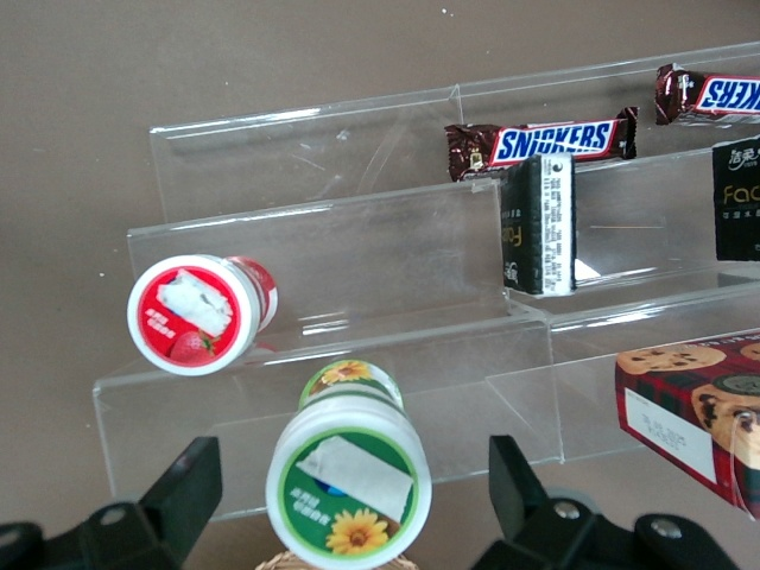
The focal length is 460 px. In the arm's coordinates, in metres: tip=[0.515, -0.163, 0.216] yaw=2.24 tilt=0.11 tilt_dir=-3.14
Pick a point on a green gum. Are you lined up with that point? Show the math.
Green gum: at (349, 482)
Where the gripper would land: (356, 442)
Offset right in the image ≈ -0.002 m
Offset up in the image ≈ -0.010 m
Image right, in the arm's axes = (cos(yaw), sin(yaw)) = (cos(2.24), sin(2.24)) = (-0.620, 0.784)
Image up, in the arm's axes = (-sin(yaw), cos(yaw)) = (-0.784, -0.620)
Move = offset right × image right + offset up × image up = -0.002 × (-0.620, 0.784) + (-0.010) × (-0.784, -0.620) = (0.009, 0.005) m
Target = tip + move = (0.515, -0.163) + (0.009, 0.005) = (0.524, -0.158) m
Distance to move = √(0.009² + 0.005²) = 0.010 m
Lined up (within 0.02 m)? 0.010 < 0.02, so yes
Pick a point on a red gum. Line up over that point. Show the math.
Red gum: at (200, 311)
Where the gripper would land: (356, 442)
Offset right in the image ≈ -0.069 m
Offset up in the image ≈ 0.040 m
Image right, in the arm's axes = (cos(yaw), sin(yaw)) = (cos(2.24), sin(2.24)) = (-0.620, 0.784)
Image up, in the arm's axes = (-sin(yaw), cos(yaw)) = (-0.784, -0.620)
Move = offset right × image right + offset up × image up = -0.069 × (-0.620, 0.784) + 0.040 × (-0.784, -0.620) = (0.011, -0.079) m
Target = tip + move = (0.515, -0.163) + (0.011, -0.079) = (0.526, -0.242) m
Distance to move = √(0.011² + (-0.079)²) = 0.080 m
Already lined up (within 0.02 m)? 0.080 ≥ 0.02, so no
